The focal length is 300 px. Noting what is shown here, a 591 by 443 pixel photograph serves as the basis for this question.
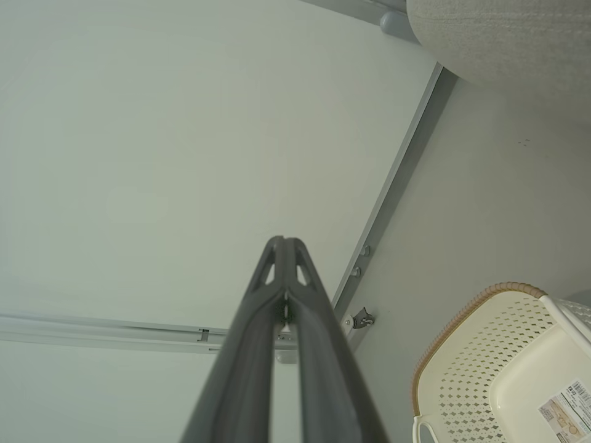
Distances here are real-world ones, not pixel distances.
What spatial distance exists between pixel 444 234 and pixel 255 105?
0.509 meters

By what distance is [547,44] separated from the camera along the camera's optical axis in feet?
0.639

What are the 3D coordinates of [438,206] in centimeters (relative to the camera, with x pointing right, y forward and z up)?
(33.1, 72.2, 3.5)

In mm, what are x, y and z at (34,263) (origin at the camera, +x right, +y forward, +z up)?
(-721, 771, -116)

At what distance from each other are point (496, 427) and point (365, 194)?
0.542m

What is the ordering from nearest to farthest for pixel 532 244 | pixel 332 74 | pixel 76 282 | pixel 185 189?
1. pixel 532 244
2. pixel 332 74
3. pixel 185 189
4. pixel 76 282

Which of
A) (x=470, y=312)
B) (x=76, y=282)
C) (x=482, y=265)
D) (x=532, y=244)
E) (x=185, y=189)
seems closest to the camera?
(x=470, y=312)

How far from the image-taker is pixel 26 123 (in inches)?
23.41

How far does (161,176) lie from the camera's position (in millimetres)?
714

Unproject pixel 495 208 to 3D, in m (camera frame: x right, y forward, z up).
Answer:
(0.368, 0.577, 0.024)

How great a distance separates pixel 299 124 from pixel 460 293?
497mm

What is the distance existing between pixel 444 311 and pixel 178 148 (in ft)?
2.268

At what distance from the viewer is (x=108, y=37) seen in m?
0.554

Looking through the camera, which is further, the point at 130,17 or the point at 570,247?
the point at 130,17

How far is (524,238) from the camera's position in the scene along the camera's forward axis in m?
0.515

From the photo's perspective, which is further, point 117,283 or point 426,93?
point 117,283

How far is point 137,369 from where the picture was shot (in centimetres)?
77.5

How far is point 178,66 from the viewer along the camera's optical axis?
602mm

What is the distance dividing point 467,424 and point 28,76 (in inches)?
40.10

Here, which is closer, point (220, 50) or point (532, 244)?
point (532, 244)

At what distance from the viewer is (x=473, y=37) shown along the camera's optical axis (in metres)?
0.260

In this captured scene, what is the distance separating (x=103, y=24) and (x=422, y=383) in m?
0.861

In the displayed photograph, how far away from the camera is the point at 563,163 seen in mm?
469
